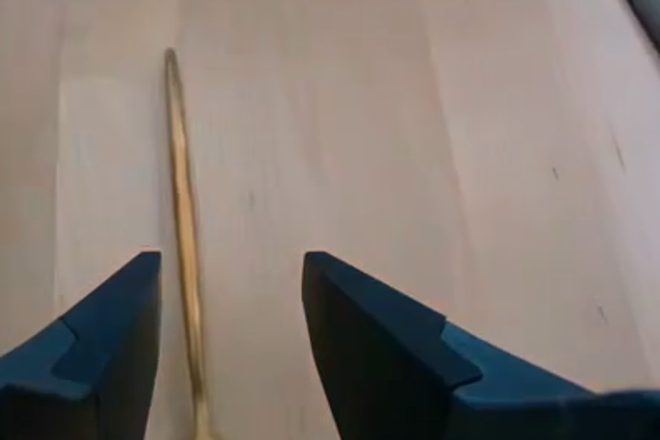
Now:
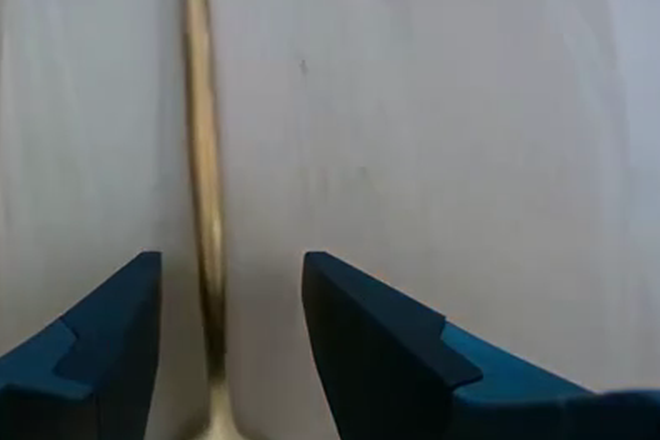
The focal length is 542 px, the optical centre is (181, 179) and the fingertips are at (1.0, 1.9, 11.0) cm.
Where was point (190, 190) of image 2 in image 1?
[178, 274]
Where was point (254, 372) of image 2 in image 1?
[228, 403]
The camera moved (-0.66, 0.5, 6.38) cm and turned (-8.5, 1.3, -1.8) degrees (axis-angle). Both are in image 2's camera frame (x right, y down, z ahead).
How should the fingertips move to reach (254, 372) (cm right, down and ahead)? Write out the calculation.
Match in image 1: (228, 403)
Lens distortion: small
Corrected for the turn = (228, 403) rotated by (8.5, -1.3, 1.8) degrees = (208, 315)
Shift in y = 315 − 372 = -57 px
Pixels from centre = 315 − 179 = 136 px
Depth = (focal length × move down − pixels from centre × move ahead) / shift = (542 × 0.5 − 136 × 6.38) / (-57) = (271 − 867.68) / (-57) = -596.68 / (-57) = 10.5 cm
Right of the camera = (x − centre x) × depth / focal length = (254 − 181) × 10.5 / 542 = 1.4 cm
Down from the camera = (y − centre y) × depth / focal length = (372 − 179) × 10.5 / 542 = 3.7 cm
Offset = (right, down, depth) − fingertips = (1.4, 3.7, 10.5) − (1.0, 1.9, 11.0) = (0.4, 1.8, -0.5) cm
If I closed now, would that point be between the fingertips? maybe
